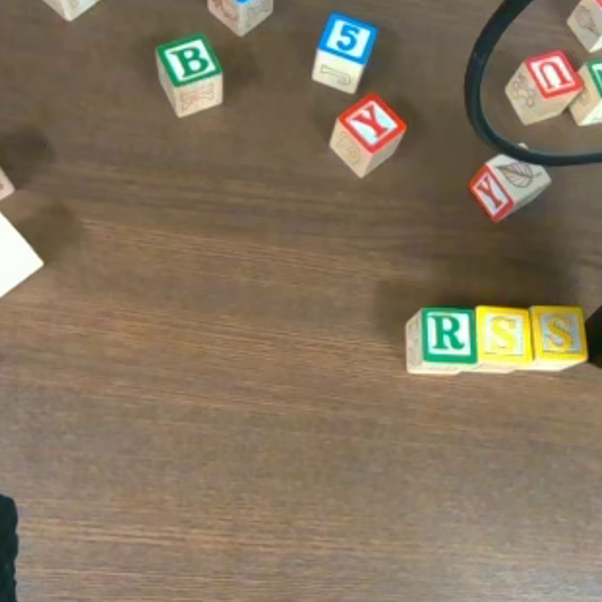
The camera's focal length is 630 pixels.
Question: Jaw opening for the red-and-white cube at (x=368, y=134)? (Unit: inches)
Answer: 1.6

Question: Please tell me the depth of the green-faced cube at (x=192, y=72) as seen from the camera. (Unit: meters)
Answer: 0.357

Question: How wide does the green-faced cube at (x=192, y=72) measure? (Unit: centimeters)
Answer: 3.6

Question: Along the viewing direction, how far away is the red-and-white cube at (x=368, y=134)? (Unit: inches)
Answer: 14.2

